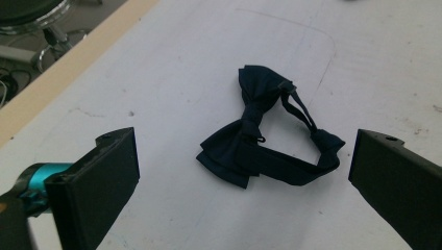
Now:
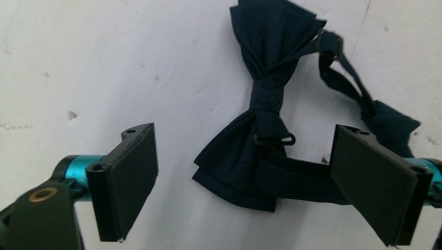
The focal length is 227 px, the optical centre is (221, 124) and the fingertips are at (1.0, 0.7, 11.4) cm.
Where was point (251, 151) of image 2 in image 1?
[236, 143]
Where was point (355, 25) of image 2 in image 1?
[313, 89]
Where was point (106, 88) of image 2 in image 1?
[157, 102]
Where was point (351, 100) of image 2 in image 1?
[305, 126]
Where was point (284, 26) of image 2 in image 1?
[267, 81]
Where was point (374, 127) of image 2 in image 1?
[316, 140]
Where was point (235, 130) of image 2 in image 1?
[228, 130]
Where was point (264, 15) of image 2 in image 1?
[257, 74]
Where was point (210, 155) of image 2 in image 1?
[210, 143]
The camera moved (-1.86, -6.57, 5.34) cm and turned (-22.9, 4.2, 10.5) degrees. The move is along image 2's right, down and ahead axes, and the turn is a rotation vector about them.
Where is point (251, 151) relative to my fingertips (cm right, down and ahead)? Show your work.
Match in image 1: (236, 143)
Lens distortion: small
Without the rotation = (236, 143) rotated by (22.9, -4.2, -10.5) degrees = (214, 49)
Disparity in y = 49 - 151 = -102 px
Pixels from centre = 49 - 124 = -75 px
Depth = (focal length · move down - pixels from centre · move ahead) / disparity = (227 · (-6.57) - (-75) · 5.34) / (-102) = (-1491.39 - (-400.5)) / (-102) = -1090.89 / (-102) = 10.7 cm
Right of the camera = (x - centre x) · depth / focal length = (251 - 221) · 10.7 / 227 = 1.4 cm
Down from the camera = (y - centre y) · depth / focal length = (151 - 124) · 10.7 / 227 = 1.3 cm
Offset = (right, down, depth) - fingertips = (1.4, 1.3, 10.7) - (1.0, 0.7, 11.4) = (0.4, 0.6, -0.7) cm
Would closing now pinch that exact spot? yes
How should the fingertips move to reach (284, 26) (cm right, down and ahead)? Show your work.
Match in image 1: (267, 81)
Lens distortion: small
Without the rotation = (267, 81) rotated by (22.9, -4.2, -10.5) degrees = (237, -33)
Disparity in y = -33 - 26 = -59 px
Pixels from centre = -33 - 124 = -157 px
Depth = (focal length · move down - pixels from centre · move ahead) / disparity = (227 · (-6.57) - (-157) · 5.34) / (-59) = (-1491.39 - (-838.38)) / (-59) = -653.01 / (-59) = 11.1 cm
Right of the camera = (x - centre x) · depth / focal length = (284 - 221) · 11.1 / 227 = 3.1 cm
Down from the camera = (y - centre y) · depth / focal length = (26 - 124) · 11.1 / 227 = -4.8 cm
Offset = (right, down, depth) - fingertips = (3.1, -4.8, 11.1) - (1.0, 0.7, 11.4) = (2.1, -5.5, -0.3) cm
Would closing now pinch that exact spot? no
